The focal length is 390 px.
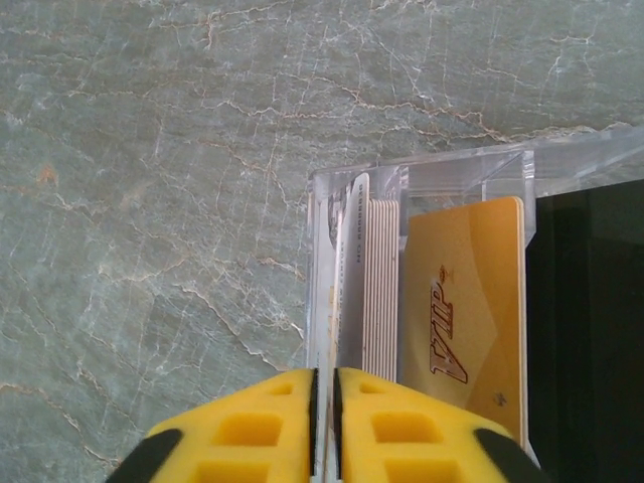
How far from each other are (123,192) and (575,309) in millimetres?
224

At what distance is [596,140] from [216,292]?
0.573ft

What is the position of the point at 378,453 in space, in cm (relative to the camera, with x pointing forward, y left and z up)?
(5.7, -0.8, -3.1)

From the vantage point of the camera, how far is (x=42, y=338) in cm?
23.4

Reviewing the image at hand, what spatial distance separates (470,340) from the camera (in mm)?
107

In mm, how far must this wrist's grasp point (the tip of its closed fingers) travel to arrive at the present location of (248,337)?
101

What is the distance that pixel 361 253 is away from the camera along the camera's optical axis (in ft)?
0.39

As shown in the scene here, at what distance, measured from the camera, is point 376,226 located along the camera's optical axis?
11.8 cm

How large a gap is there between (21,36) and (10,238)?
14.5cm

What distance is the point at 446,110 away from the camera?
16.6 cm

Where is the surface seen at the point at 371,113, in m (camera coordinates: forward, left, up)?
(0.178, -0.021, 0.057)

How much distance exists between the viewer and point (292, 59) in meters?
0.20

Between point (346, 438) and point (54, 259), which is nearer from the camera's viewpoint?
point (346, 438)

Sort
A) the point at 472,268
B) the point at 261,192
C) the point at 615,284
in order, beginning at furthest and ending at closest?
the point at 261,192, the point at 472,268, the point at 615,284

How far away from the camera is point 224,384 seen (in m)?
0.19

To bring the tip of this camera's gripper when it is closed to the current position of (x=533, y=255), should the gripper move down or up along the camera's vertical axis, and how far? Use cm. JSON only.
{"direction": "up", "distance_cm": 3.1}

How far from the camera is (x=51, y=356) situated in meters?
0.23

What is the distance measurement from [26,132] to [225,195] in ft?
0.56

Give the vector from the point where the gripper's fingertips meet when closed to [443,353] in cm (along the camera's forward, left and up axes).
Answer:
(2.2, -3.4, 0.1)

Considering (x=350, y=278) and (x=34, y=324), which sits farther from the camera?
(x=34, y=324)

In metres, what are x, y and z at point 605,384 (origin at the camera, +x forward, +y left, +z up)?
(0.087, -0.062, -0.033)

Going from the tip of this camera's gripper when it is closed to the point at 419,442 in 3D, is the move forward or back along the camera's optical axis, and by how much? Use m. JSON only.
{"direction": "back", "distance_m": 0.023}

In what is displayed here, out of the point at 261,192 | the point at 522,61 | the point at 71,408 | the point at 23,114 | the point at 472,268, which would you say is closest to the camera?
the point at 472,268

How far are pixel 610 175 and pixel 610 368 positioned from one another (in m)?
0.09

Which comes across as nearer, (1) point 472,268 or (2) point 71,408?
(1) point 472,268

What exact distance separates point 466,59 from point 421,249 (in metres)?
0.09

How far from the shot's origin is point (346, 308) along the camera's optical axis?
119 mm
